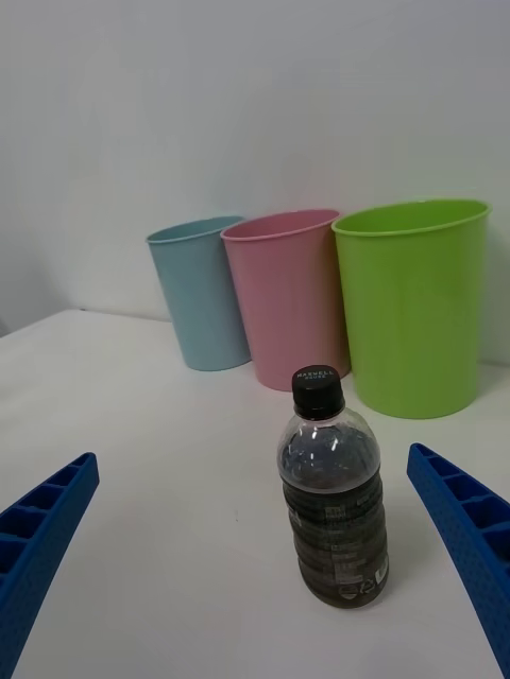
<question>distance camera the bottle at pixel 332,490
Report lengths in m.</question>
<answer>Maybe 0.256 m.</answer>
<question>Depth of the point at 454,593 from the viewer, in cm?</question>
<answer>Close to 30.0 cm.</answer>
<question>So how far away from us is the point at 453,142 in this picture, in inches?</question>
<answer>That's 18.8 in.</answer>
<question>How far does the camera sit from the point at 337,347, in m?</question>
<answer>It's roughly 0.579 m from the lens.</answer>
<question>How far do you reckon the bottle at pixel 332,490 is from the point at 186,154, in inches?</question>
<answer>25.1 in</answer>
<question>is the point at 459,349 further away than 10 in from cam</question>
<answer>yes</answer>
